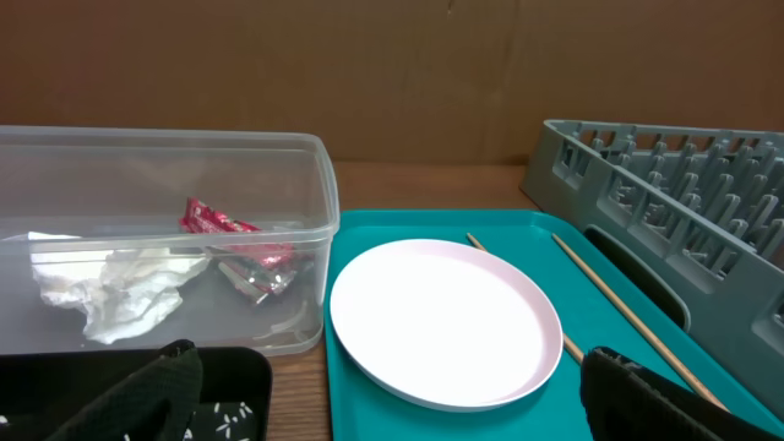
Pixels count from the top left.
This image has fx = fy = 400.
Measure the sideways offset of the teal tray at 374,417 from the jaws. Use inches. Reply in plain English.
With respect to the gripper tips, the lateral displacement of the teal tray at 374,417 is 0.5 inches left.
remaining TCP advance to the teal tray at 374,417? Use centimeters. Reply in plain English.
The forward offset of the teal tray at 374,417 from the gripper's fingertips along the gripper's axis is 10.3 centimeters.
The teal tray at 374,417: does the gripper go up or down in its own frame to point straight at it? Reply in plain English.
For pointing at the teal tray at 374,417, the required vertical shift in the gripper's frame is down.
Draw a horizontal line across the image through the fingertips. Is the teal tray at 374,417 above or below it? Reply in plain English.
In the image, the teal tray at 374,417 is below the fingertips.
